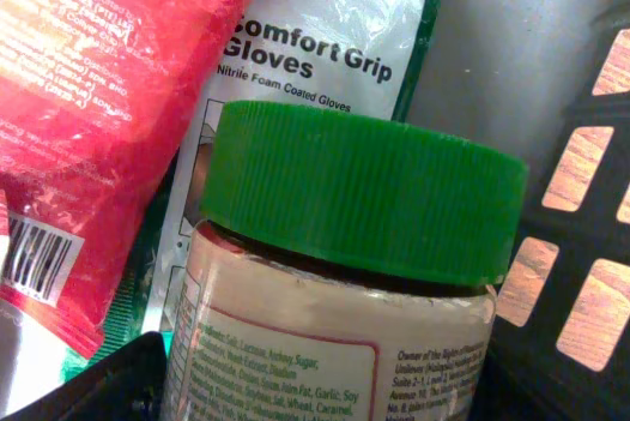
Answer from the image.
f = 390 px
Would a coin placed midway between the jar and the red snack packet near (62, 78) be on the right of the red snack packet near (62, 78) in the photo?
yes
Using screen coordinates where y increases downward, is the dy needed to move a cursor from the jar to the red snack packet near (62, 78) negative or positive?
negative
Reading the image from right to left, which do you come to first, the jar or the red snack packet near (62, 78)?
the jar
